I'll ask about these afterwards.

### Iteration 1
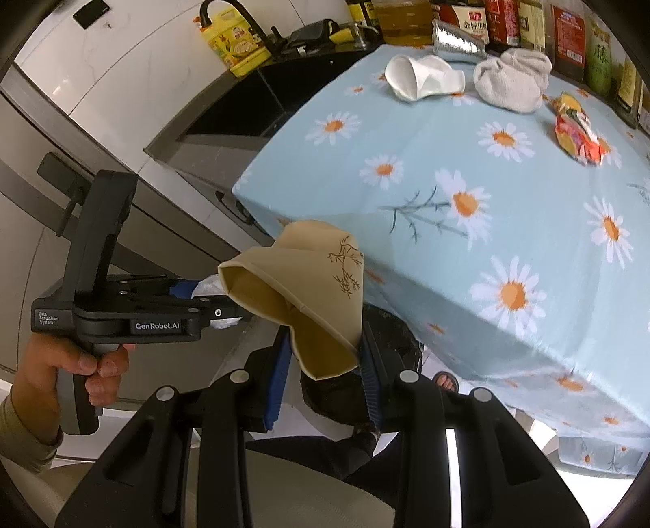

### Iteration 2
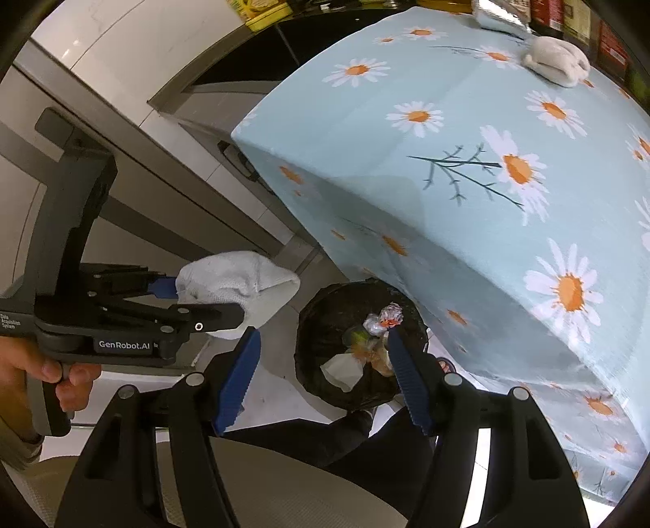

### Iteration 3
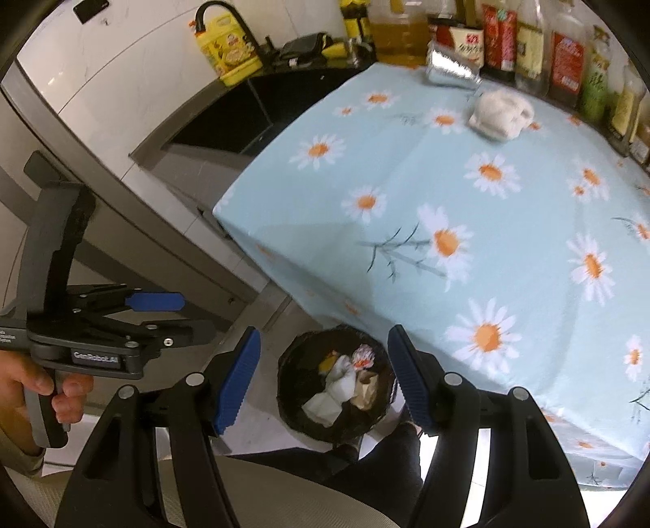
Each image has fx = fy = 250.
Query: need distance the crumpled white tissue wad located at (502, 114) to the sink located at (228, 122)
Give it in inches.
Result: 26.2
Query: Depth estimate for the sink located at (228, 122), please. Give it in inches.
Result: 22.8
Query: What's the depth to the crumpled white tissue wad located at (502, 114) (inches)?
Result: 6.4
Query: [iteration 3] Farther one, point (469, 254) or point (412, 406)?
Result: point (469, 254)
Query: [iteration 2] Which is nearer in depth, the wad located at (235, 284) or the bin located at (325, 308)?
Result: wad
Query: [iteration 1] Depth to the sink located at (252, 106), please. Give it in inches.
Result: 23.4
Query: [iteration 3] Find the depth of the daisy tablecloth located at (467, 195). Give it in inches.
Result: 7.1
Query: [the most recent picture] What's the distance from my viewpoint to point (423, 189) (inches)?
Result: 7.7
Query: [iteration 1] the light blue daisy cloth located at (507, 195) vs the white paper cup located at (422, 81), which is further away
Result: white paper cup
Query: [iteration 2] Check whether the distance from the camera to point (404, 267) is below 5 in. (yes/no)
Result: No
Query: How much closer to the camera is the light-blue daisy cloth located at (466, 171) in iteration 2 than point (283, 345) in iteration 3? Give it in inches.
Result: 37.8
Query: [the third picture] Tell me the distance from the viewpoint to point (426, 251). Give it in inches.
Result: 6.8
